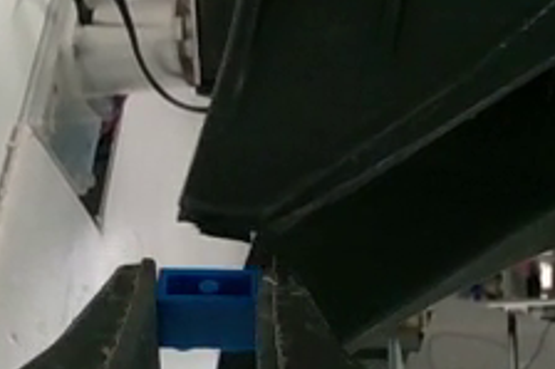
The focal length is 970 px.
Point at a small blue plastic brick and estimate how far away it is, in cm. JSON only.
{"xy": [201, 303], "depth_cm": 14.0}
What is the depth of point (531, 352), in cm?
324.7
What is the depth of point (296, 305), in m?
0.123
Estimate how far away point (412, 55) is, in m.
0.148
